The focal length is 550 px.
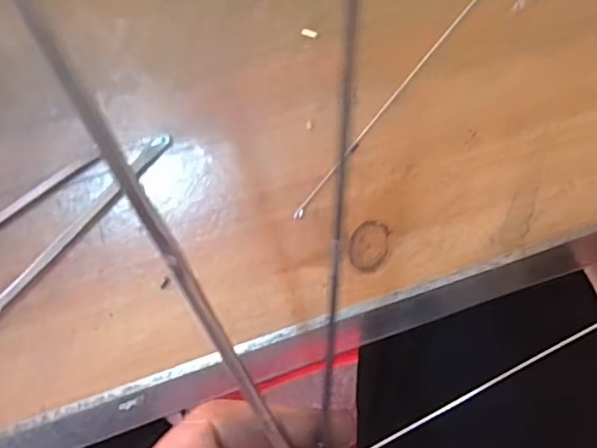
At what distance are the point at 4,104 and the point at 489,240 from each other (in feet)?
0.656

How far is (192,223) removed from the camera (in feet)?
0.743

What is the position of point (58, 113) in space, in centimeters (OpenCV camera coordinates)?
(-9.2, -4.3, 22.8)

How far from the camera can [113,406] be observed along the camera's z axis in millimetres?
225

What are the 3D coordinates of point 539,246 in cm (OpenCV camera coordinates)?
(10.2, 1.0, 22.1)

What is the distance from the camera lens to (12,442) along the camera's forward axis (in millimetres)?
225

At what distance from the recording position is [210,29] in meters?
0.229

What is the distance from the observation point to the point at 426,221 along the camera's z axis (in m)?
0.223

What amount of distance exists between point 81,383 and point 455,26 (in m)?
0.208

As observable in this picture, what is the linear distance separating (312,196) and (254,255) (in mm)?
34

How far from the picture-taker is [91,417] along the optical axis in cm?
22.4

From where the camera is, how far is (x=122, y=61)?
22.8 centimetres

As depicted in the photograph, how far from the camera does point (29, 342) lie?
22.7 cm

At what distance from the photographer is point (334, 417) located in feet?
0.570

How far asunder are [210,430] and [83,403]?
81 millimetres

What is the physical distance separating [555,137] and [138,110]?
0.172 meters

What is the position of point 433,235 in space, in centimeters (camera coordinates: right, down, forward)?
(5.7, 0.5, 22.3)

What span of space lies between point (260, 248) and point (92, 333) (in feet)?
0.239
